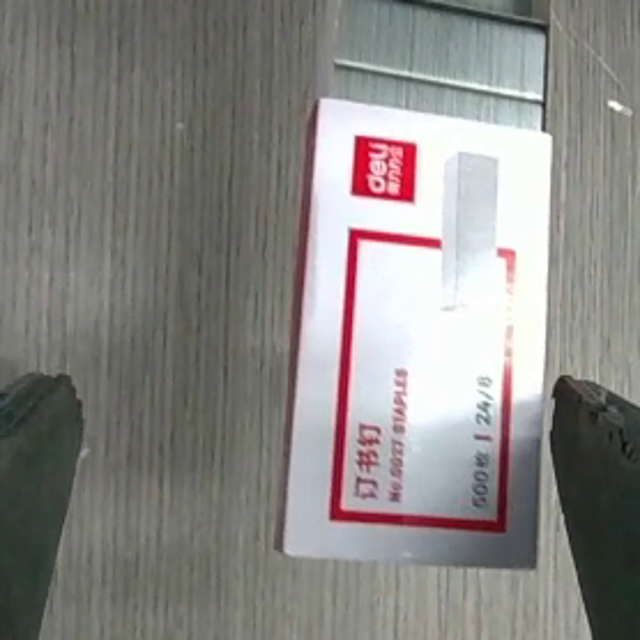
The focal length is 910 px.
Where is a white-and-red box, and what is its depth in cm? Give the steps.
Pixel: (424, 272)
Opposite edges: (406, 563), (436, 115)
Size in pixels = sqrt((436 - 406)^2 + (563 - 115)^2) = 449 px
Physical size ≈ 6.8 cm
Depth = focal length * physical size / size in pixels = 910 * 6.8 / 449 = 13.8 cm
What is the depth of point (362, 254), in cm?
13.5
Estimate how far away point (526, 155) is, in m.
0.14
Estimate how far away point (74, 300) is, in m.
0.18
